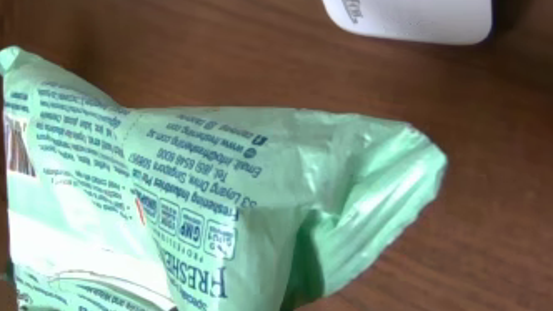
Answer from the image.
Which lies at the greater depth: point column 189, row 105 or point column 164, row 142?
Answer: Point column 189, row 105
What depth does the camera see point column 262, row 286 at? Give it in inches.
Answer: 3.1 inches
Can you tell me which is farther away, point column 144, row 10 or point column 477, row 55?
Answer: Point column 144, row 10
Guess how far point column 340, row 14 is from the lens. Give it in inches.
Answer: 11.8 inches
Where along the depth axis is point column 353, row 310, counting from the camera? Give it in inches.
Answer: 10.7 inches
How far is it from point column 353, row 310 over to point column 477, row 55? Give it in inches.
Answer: 5.7 inches
